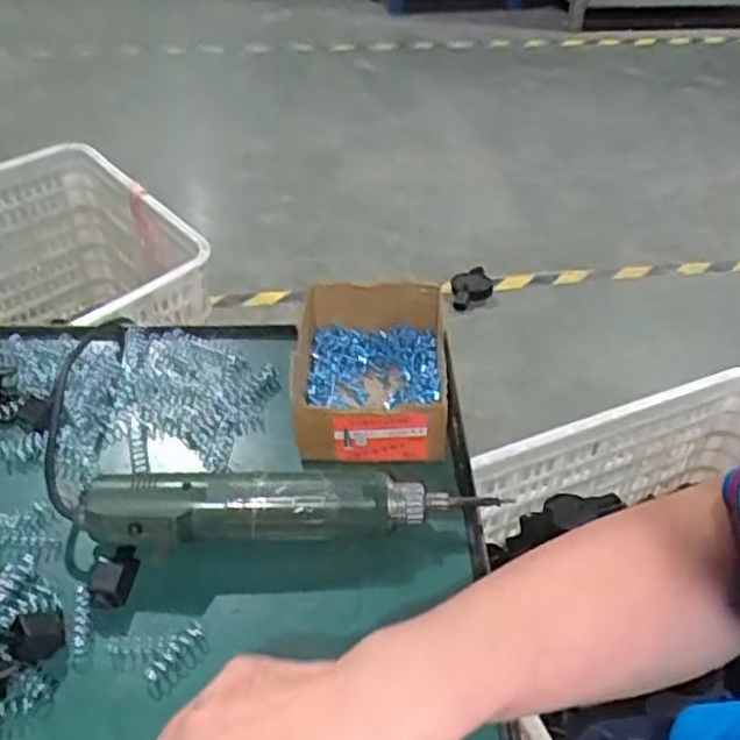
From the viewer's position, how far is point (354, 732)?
306mm

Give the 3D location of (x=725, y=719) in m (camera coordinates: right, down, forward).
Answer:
(0.222, 0.218, 0.471)

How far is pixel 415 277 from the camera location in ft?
8.837

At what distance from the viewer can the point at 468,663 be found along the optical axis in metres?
0.326

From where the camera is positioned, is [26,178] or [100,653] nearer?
[100,653]

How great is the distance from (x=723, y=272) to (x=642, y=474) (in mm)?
1441

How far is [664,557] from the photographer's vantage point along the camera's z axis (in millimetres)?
350

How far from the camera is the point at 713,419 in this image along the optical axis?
124.1 centimetres

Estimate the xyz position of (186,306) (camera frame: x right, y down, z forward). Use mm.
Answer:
(-296, -102, 1218)

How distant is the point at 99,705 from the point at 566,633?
0.248m

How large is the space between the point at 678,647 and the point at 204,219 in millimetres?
2464

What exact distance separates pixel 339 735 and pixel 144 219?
1146mm

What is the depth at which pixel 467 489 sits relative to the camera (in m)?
0.513

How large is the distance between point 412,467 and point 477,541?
2.83 inches

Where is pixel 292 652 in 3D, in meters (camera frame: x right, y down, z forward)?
(-0.043, 0.157, 0.421)

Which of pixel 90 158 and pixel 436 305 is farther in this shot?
pixel 90 158

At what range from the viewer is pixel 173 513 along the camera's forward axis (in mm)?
446

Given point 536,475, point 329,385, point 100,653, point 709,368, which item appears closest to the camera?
point 100,653

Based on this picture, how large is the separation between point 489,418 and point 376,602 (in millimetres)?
1307

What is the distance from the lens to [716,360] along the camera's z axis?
7.279ft

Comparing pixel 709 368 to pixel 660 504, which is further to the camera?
pixel 709 368

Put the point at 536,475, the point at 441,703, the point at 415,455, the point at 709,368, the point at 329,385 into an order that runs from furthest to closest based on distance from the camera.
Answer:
the point at 709,368, the point at 536,475, the point at 329,385, the point at 415,455, the point at 441,703

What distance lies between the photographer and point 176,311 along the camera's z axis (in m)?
1.206
